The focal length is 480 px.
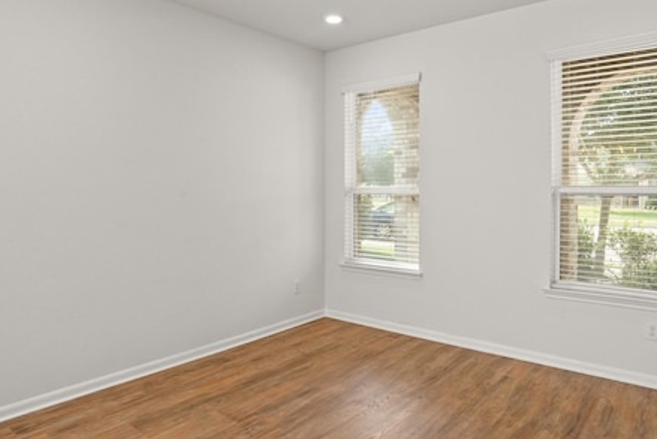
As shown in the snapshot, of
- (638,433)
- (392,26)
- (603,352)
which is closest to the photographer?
(638,433)

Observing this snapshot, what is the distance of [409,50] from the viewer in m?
4.22

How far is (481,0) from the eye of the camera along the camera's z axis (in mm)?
3443

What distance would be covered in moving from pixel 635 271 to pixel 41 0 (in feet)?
13.6

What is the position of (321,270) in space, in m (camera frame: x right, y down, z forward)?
(-0.07, 0.51, 4.98)

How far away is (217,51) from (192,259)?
5.50 feet

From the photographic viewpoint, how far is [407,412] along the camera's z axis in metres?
2.85

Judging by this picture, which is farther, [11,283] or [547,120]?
[547,120]

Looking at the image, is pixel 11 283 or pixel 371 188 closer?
pixel 11 283

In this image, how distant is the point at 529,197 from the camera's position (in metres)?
3.57

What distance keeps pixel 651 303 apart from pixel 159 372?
11.2 ft

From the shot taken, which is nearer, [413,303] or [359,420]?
[359,420]

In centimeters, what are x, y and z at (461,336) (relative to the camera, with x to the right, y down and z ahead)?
(112, 97, 401)

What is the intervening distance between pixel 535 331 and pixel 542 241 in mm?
685

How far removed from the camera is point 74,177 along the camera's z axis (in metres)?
3.13

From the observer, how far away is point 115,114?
10.8 feet

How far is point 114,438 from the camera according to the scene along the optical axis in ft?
8.74

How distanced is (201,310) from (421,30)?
2.99 metres

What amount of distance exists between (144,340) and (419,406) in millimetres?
1977

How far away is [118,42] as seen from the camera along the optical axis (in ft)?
10.8

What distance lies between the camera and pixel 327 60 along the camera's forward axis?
16.0ft

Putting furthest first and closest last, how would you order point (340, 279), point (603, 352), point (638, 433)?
point (340, 279), point (603, 352), point (638, 433)

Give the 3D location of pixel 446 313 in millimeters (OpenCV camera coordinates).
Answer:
(1014, 798, 4102)
